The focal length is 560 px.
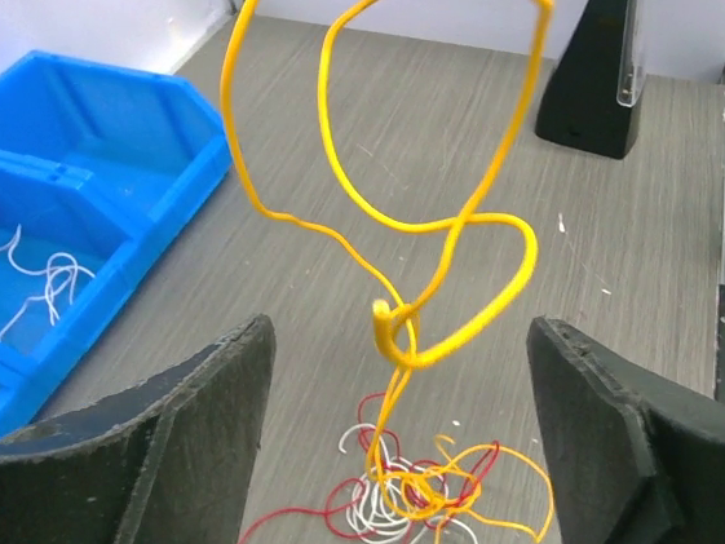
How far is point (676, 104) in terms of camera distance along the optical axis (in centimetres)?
63.2

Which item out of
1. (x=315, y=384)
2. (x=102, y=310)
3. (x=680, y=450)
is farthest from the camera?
(x=102, y=310)

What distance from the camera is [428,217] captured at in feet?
1.884

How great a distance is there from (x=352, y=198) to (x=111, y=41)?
402 millimetres

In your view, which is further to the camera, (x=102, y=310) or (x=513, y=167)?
(x=513, y=167)

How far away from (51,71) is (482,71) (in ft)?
1.654

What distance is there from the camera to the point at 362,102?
70.2 centimetres

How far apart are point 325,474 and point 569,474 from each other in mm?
346

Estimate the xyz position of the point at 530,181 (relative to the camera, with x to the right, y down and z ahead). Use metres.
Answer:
(0.182, -0.098, 0.586)

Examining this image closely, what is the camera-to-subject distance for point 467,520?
398mm

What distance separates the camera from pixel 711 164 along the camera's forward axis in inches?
22.34

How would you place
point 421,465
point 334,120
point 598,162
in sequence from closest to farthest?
point 421,465 < point 598,162 < point 334,120

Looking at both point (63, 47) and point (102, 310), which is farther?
point (63, 47)

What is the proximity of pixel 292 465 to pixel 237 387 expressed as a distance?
346mm

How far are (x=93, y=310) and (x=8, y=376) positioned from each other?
0.079 metres

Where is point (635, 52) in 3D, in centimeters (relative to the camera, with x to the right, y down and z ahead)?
(26.7, -21.6, 51.6)

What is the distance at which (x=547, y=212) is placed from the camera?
0.557 m

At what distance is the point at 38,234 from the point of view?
0.610 meters

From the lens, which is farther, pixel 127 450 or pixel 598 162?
pixel 598 162

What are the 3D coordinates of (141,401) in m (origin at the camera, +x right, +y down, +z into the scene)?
(-0.034, 0.020, 0.092)

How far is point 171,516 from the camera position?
89 millimetres

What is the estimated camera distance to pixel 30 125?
649mm

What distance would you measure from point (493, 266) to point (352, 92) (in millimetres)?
326
